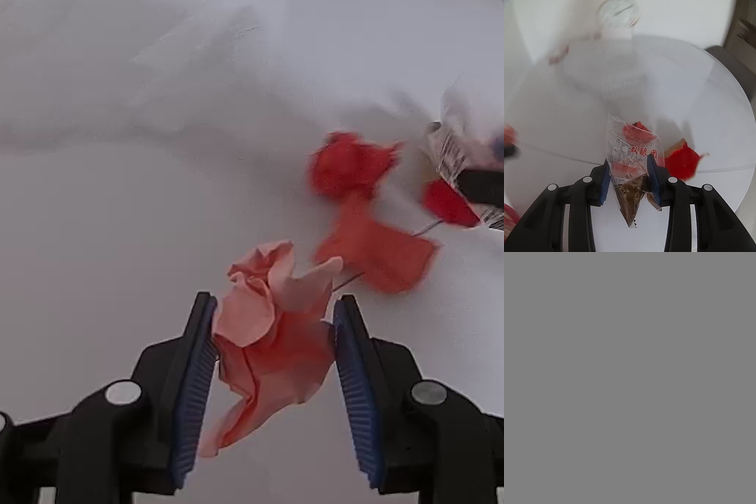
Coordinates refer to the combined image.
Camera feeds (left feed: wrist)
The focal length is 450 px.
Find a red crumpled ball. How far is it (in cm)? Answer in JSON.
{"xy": [348, 168], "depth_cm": 30.3}
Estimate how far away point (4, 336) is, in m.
0.233
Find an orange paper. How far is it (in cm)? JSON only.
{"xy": [377, 252], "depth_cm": 28.7}
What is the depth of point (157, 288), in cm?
27.2
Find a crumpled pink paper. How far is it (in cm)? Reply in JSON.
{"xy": [275, 335], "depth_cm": 10.1}
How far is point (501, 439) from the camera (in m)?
0.063
